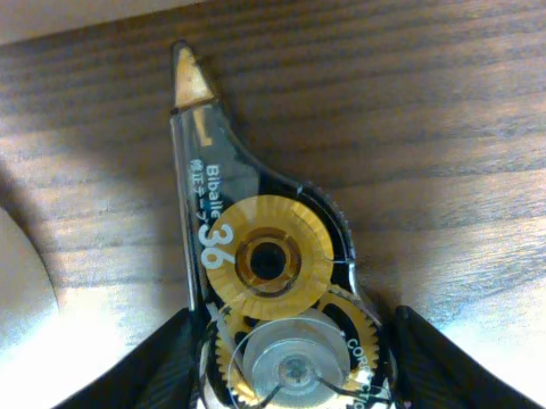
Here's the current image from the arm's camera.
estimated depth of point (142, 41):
0.088 metres.
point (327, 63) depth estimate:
0.086 metres.
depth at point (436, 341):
0.071 metres.
